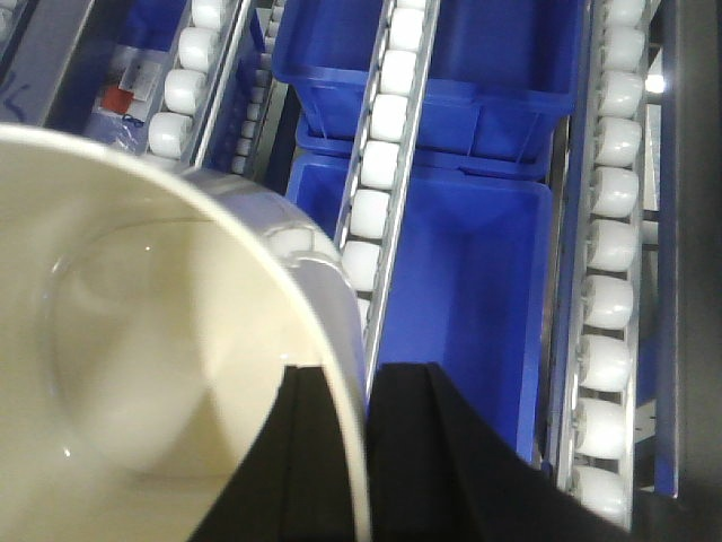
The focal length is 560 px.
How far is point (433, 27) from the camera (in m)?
0.422
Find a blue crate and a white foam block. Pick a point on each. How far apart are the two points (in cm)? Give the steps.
Blue crate: pixel (469, 273), depth ≈ 85.0 cm
White foam block: pixel (389, 107), depth ≈ 38.2 cm
Offset across the image ≈ 19.6 cm
Depth offset = 85.0 - 38.2 = 46.8 cm
Total distance = √(offset across the image² + depth offset²) = √(19.6² + 46.8²) = 50.7 cm
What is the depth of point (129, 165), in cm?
9.0
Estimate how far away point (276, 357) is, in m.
0.160
